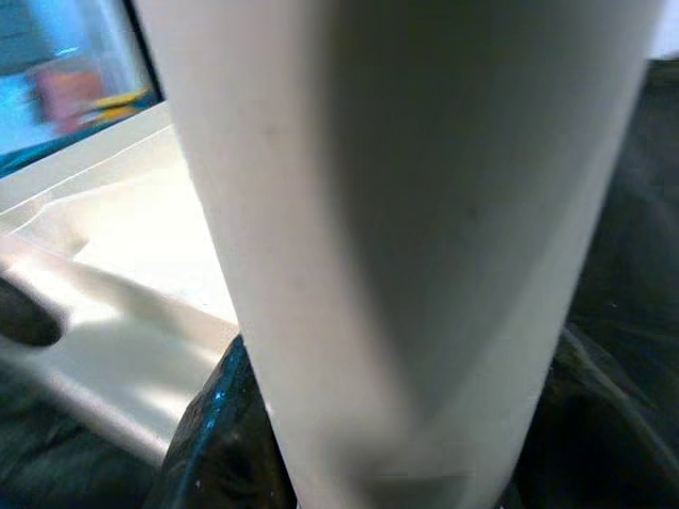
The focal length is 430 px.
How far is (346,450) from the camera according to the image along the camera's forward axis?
0.057 metres

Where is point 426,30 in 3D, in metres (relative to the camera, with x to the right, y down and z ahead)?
(0.008, -0.021, 0.040)

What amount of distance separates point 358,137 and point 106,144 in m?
0.293

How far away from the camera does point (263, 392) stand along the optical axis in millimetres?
62

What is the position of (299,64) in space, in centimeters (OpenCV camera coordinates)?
(-0.4, -1.9, 4.3)

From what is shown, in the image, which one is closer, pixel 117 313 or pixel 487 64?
pixel 487 64

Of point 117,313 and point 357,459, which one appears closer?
point 357,459

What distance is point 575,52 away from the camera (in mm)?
46

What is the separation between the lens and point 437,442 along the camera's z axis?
2.17 inches

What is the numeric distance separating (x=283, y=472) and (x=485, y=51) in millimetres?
59

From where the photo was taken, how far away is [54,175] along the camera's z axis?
0.255m

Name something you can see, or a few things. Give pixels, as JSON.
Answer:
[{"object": "leg", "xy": [414, 243]}]

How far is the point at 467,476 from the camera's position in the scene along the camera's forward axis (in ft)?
0.192

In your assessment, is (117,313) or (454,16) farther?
(117,313)

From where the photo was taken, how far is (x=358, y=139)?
0.149 feet

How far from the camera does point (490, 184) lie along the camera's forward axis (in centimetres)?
4.8

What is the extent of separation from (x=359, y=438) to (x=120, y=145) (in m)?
0.295
